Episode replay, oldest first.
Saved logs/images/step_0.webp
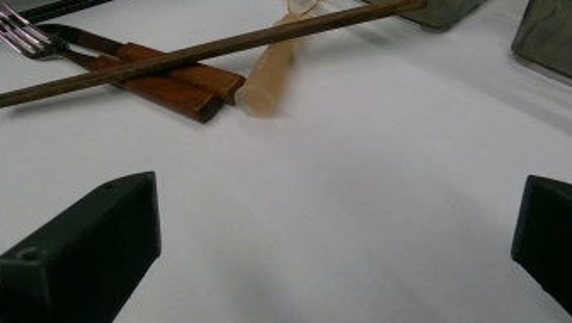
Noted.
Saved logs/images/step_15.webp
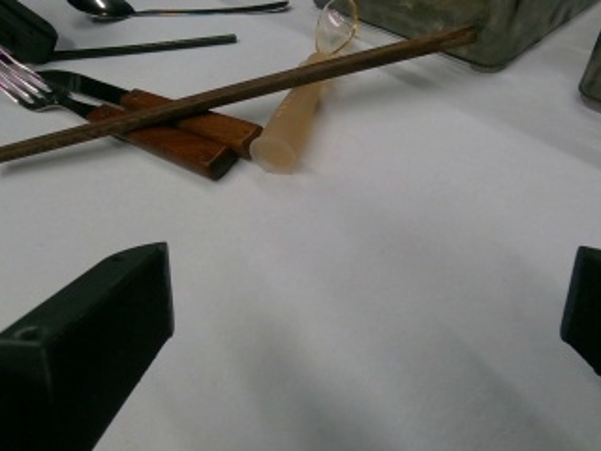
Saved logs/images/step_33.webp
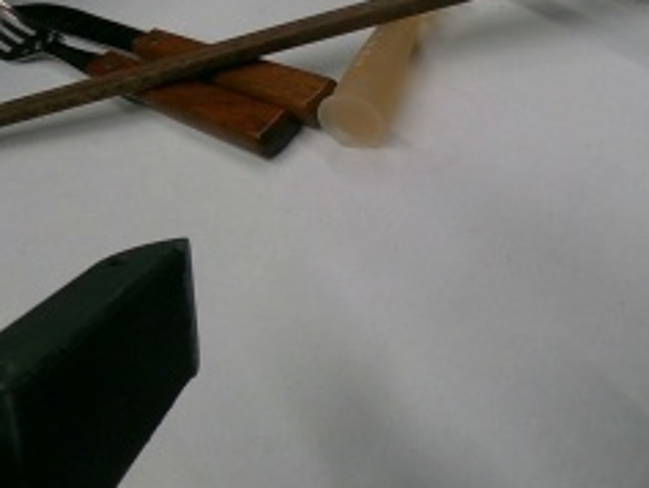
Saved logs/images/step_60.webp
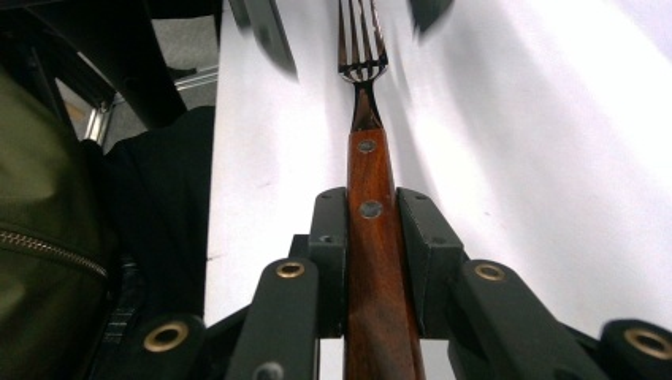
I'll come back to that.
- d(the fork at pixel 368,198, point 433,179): 7 cm
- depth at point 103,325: 22 cm
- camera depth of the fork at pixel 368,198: 10 cm
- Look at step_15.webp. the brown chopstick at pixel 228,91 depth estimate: 20 cm
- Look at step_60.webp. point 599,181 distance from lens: 14 cm
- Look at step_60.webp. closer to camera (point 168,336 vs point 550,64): point 168,336
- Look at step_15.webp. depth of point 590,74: 16 cm
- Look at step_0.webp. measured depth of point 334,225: 14 cm
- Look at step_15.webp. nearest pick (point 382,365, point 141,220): point 382,365
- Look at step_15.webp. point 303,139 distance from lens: 18 cm
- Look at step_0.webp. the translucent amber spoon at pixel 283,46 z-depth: 21 cm
